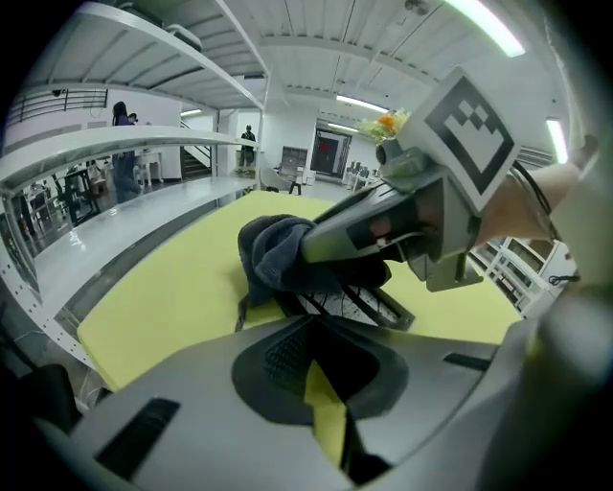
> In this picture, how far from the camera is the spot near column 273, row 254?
I'd say 11.3 centimeters.
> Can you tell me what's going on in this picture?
A hand-held gripper is holding a dark cloth over a yellow tabletop in a bright indoor workspace with white shelving and people in the background.
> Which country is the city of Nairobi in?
Kenya
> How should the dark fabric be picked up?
Pinch a raised fold of it and lift gently so it doesn't drag anything along.
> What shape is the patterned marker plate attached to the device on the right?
Square, tilted like a diamond
